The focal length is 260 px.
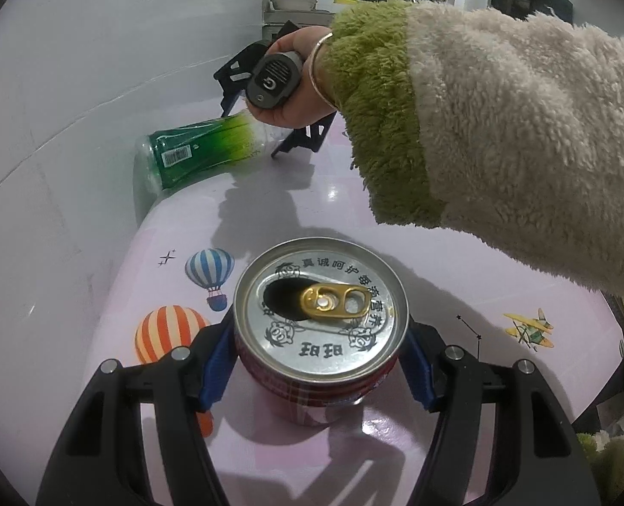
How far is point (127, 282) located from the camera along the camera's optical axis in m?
0.18

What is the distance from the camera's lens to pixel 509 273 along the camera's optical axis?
0.22 meters

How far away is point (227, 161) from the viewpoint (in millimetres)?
301

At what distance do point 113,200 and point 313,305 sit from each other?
23.3cm

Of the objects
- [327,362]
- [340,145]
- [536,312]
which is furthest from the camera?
[340,145]

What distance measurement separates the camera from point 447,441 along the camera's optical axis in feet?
0.13

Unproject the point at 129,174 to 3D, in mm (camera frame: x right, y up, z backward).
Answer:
(-193, 78, -217)

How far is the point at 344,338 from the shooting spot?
7.2 cm

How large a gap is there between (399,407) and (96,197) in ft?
0.93

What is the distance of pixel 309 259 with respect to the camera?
91 millimetres

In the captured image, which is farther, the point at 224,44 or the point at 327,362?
the point at 224,44

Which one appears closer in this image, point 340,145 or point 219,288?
point 219,288

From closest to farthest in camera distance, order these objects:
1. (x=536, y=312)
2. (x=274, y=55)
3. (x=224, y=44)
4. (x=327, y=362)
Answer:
(x=327, y=362), (x=274, y=55), (x=536, y=312), (x=224, y=44)

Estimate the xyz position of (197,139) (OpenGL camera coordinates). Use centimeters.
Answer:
(-12.8, 12.4, -25.1)

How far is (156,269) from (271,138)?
0.26 m

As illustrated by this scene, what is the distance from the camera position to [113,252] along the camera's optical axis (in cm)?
19.5

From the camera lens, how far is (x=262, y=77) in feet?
0.45

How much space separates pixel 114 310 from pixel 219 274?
0.10m

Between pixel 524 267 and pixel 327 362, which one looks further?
pixel 524 267

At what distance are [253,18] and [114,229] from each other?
2.866 ft

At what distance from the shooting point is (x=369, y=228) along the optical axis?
252 mm

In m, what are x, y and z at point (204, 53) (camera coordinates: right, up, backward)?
(-0.202, 0.360, -0.346)

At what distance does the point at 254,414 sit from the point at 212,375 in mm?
82
